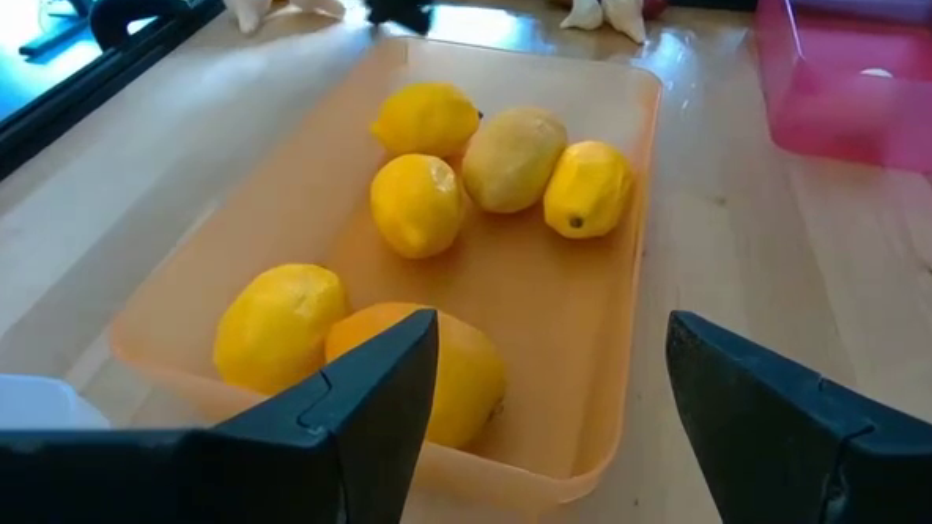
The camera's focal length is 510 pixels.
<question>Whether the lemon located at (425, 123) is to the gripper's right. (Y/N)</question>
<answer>N</answer>
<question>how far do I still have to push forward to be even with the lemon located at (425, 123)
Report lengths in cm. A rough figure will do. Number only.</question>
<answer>23</answer>
